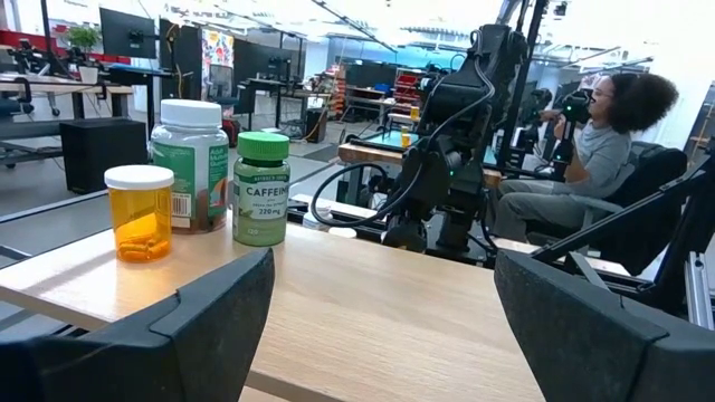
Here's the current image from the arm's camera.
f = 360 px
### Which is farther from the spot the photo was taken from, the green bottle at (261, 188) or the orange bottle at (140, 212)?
The green bottle

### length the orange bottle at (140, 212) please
7.5 cm

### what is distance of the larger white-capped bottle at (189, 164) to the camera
30.4 cm

